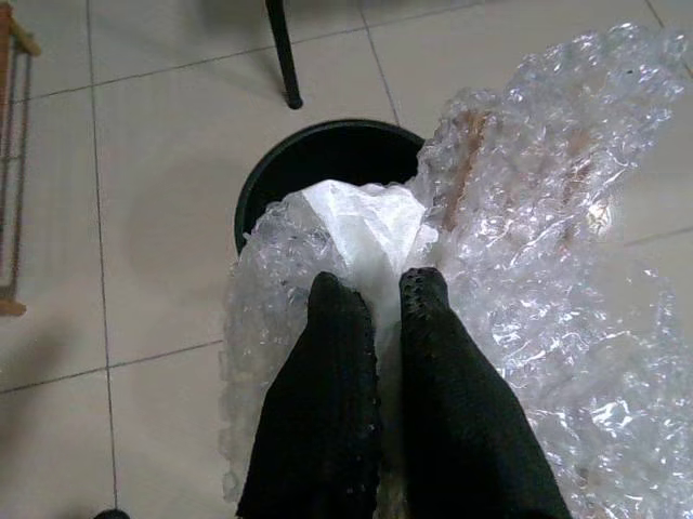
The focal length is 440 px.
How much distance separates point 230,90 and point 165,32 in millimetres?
204

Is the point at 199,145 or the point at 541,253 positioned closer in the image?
the point at 541,253

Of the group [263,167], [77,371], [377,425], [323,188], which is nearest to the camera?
[377,425]

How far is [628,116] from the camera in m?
0.13

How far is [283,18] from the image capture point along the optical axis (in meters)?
0.67

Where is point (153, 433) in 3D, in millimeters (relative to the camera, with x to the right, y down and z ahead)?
(-300, 279, 679)

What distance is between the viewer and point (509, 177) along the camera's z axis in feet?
0.39

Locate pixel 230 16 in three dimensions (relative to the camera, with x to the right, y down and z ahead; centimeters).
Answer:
(-24.4, -49.8, 91.8)

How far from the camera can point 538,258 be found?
11.8cm

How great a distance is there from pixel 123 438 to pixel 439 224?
735mm

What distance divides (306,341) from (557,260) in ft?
0.26

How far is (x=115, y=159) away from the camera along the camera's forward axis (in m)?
0.83

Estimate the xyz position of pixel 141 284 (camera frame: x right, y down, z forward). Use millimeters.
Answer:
(-353, 54, 755)

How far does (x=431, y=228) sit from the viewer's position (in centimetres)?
11.5

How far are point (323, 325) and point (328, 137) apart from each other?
491mm

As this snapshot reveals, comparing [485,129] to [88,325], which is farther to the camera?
[88,325]

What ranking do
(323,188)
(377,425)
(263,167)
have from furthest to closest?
(263,167), (323,188), (377,425)

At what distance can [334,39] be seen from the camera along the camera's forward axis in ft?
2.94

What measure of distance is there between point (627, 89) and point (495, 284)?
7.5 cm

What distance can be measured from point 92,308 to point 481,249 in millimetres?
787

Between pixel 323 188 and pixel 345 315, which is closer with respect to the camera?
pixel 345 315

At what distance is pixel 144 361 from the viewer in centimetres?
71.3

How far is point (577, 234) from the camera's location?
12.1 cm
